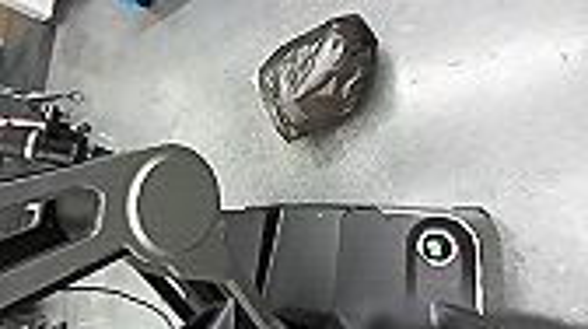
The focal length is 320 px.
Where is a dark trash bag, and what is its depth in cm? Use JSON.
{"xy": [316, 75], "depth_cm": 80.5}
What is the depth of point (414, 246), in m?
0.51
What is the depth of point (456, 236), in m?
0.48
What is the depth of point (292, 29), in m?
1.15
